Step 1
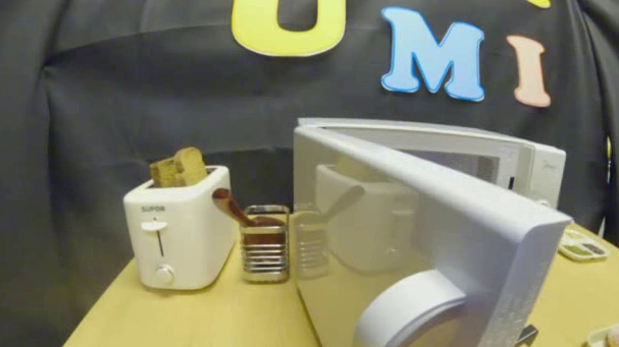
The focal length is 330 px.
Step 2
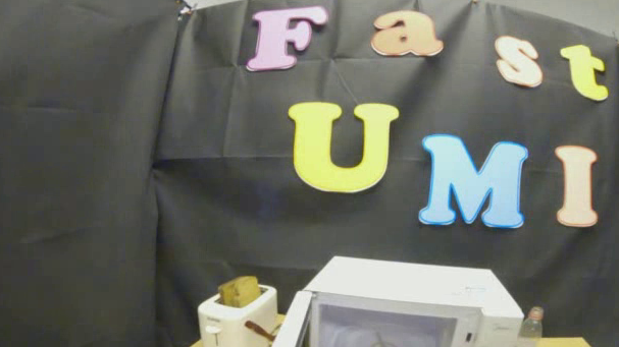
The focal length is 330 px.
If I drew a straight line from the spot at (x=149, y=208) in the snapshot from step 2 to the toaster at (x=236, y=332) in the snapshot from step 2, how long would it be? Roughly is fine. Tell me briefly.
My estimate is 641 millimeters.
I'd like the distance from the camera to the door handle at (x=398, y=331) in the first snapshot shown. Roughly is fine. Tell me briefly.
Its depth is about 97 millimeters.
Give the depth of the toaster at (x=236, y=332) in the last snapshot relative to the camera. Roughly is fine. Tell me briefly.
631 millimeters from the camera.
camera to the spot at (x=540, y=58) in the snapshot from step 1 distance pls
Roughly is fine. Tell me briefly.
The camera is 955 millimeters from the spot at (x=540, y=58) in the snapshot from step 1.
